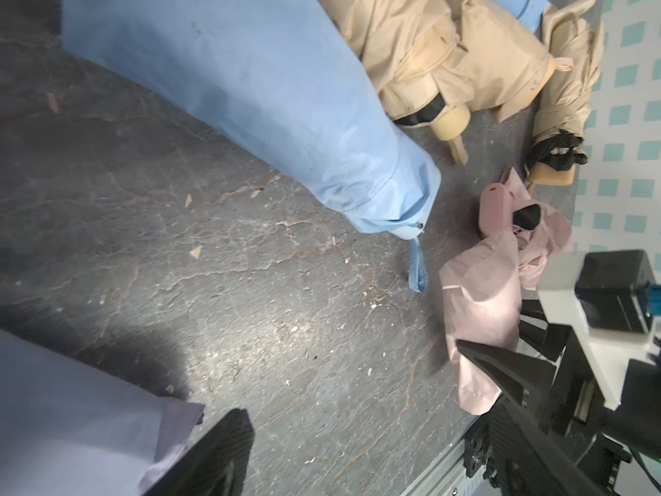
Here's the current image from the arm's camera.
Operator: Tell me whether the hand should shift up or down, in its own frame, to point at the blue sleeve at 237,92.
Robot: up
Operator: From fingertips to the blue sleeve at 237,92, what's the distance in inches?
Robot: about 4.8 inches
